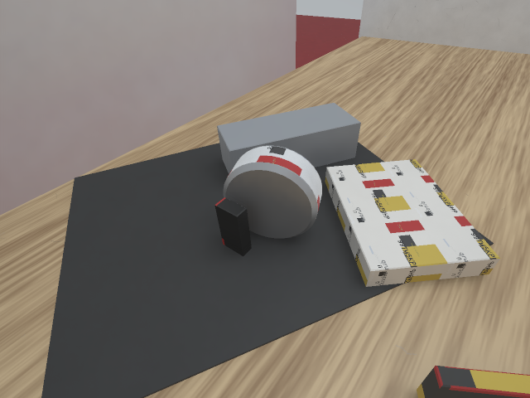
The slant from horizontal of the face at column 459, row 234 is 0°.
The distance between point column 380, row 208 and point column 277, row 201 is 4 in.
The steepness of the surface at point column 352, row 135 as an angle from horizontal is 90°.
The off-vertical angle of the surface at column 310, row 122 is 90°.
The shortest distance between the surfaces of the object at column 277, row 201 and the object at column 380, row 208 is 1 in.
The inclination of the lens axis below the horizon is 40°.
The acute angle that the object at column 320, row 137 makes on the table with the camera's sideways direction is 19°.
